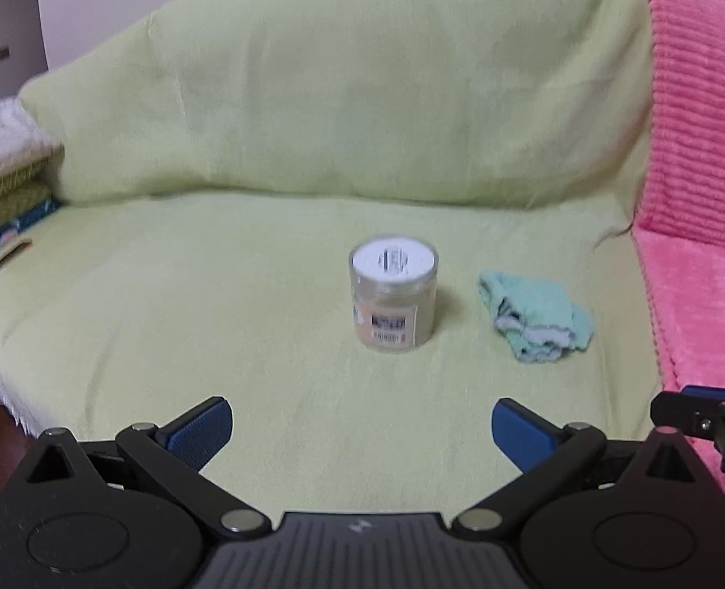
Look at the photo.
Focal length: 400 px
The 3D distance between the spot at column 602, row 577 and the spot at column 192, row 147 comes to 37.4 in.
The depth of the spot at column 185, row 13 is 25.6 in.
In camera coordinates, the spot at column 622, row 588 has a depth of 1.5 in.
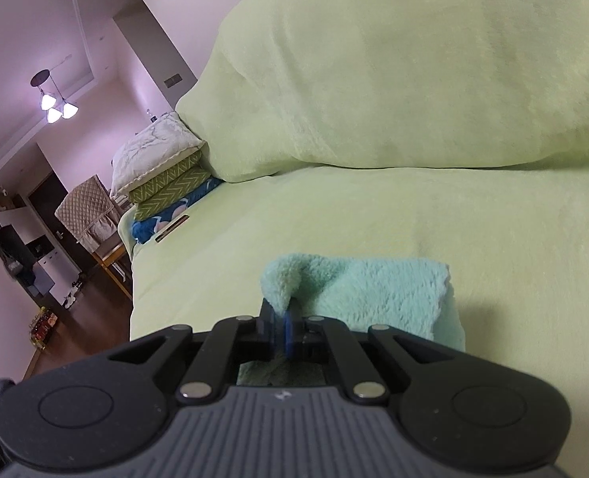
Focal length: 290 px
The 3D distance between the spot at column 152, row 387 and the spot at column 68, row 122 comes to 182.3 in.
The depth of the spot at column 61, row 100 is 93.0 in.
In camera coordinates, the spot at column 98, row 101 has a depth of 123.0 in.
